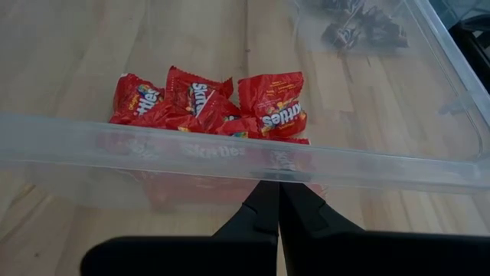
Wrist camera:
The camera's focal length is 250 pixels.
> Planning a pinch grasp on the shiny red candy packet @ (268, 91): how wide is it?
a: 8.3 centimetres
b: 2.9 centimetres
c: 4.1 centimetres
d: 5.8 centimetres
d
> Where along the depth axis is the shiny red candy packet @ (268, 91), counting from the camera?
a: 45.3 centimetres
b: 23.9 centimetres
b
